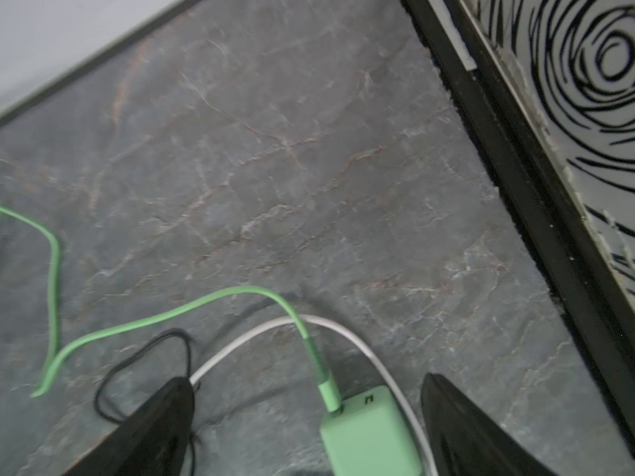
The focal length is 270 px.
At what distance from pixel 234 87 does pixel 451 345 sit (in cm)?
21.9

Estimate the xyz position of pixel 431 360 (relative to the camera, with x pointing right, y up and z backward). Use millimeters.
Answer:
(64, -65, -154)

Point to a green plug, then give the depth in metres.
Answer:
(370,432), 0.132 metres

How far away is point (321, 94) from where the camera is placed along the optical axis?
185mm

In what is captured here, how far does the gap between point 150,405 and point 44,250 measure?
0.231m

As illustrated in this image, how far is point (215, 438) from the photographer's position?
0.554 feet

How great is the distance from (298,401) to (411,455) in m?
0.066

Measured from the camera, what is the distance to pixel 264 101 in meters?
0.193

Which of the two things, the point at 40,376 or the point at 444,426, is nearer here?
the point at 444,426

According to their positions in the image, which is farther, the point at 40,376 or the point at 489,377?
the point at 40,376

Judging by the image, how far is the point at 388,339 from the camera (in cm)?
15.9

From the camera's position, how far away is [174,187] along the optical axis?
0.197 meters

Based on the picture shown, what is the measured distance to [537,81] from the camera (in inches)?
7.40

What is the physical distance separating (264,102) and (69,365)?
0.238 metres

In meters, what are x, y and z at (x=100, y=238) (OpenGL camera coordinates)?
(-0.173, -0.001, -0.204)

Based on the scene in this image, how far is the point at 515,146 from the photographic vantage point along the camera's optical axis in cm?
19.7

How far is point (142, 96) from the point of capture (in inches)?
8.40

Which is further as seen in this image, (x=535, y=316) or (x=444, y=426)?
(x=535, y=316)
